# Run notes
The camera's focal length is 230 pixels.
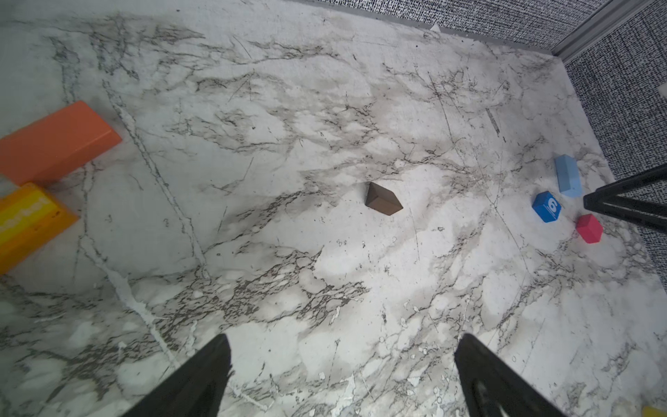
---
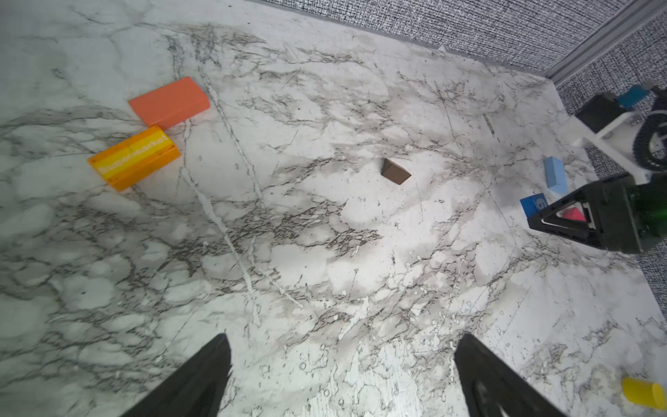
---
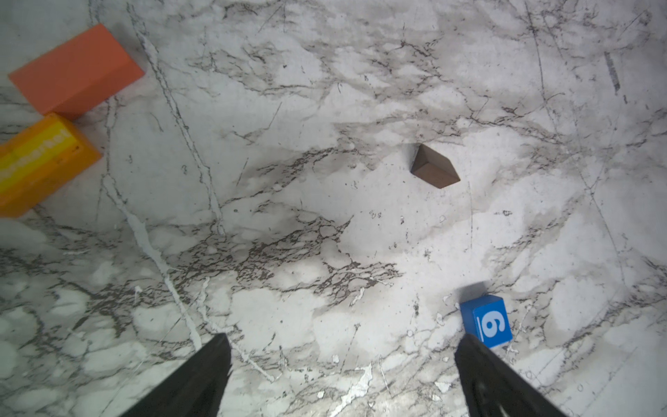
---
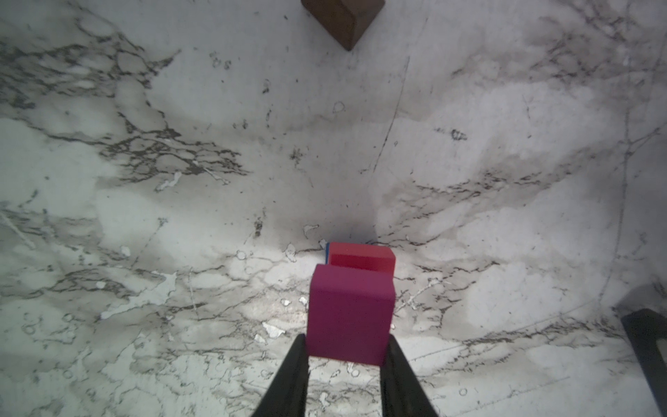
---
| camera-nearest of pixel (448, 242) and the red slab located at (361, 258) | the red slab located at (361, 258) |
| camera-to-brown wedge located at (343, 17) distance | 9.1cm |
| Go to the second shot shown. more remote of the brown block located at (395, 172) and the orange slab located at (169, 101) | the brown block |
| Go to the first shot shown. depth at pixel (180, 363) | 16.0cm |
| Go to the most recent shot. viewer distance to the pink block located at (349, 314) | 8.1cm |
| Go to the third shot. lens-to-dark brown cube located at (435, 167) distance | 17.2cm |
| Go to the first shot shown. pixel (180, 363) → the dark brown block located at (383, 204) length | 19.6cm |
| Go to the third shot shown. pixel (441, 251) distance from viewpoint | 19.3cm |
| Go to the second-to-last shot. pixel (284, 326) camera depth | 16.4cm |
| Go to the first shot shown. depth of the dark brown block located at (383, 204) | 22.8cm |
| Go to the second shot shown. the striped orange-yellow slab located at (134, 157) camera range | 20.1cm |
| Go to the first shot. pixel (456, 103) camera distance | 33.5cm |
